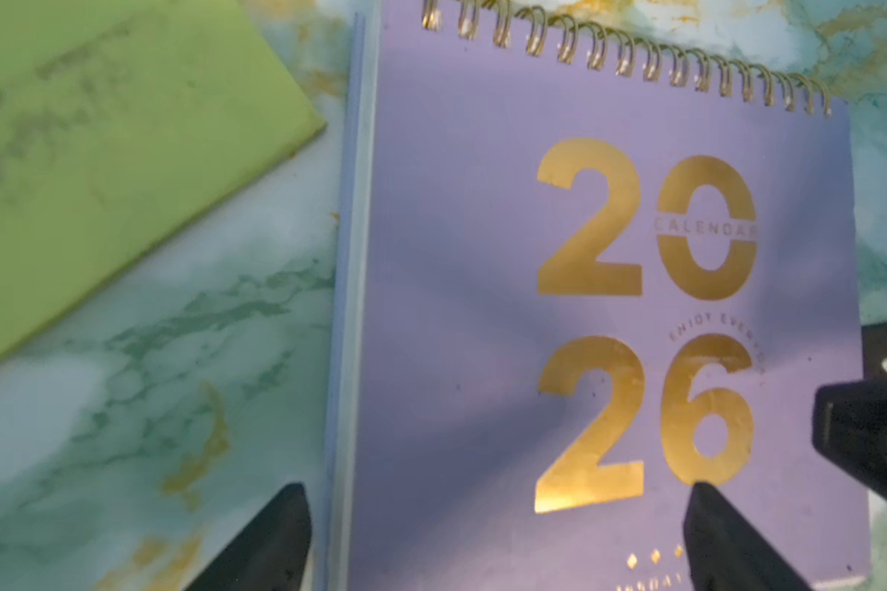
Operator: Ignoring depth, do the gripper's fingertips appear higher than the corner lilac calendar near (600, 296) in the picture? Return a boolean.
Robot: false
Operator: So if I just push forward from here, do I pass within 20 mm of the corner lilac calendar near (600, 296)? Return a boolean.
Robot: false
